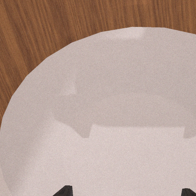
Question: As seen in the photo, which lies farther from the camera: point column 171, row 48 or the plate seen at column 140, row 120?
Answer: the plate seen at column 140, row 120

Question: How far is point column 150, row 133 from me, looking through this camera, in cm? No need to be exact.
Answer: roughly 16 cm

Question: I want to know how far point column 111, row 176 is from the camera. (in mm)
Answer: roughly 182 mm

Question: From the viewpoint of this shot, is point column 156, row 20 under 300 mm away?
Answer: yes

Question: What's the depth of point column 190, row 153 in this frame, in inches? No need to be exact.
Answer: roughly 7 in

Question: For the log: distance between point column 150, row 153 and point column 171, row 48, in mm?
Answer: roughly 100 mm

